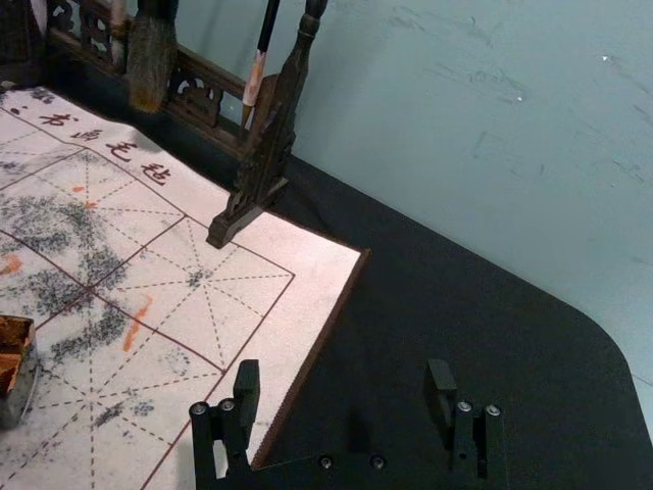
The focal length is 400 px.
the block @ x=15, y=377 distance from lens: 6.6 inches
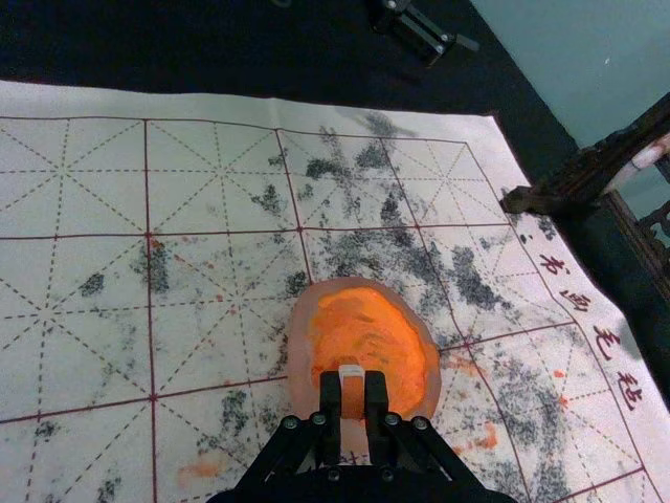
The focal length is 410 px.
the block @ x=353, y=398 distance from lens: 5.9 inches
